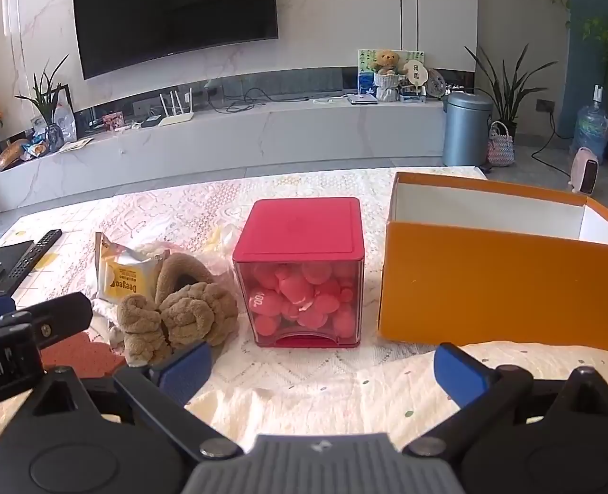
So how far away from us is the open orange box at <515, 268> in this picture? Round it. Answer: 26 centimeters
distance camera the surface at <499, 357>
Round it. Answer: 20 centimeters
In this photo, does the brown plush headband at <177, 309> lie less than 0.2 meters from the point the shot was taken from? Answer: No
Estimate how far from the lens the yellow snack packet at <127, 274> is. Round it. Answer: 37 centimeters
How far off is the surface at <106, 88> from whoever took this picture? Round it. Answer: 181 centimeters
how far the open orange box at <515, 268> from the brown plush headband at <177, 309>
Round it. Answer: 31 centimeters
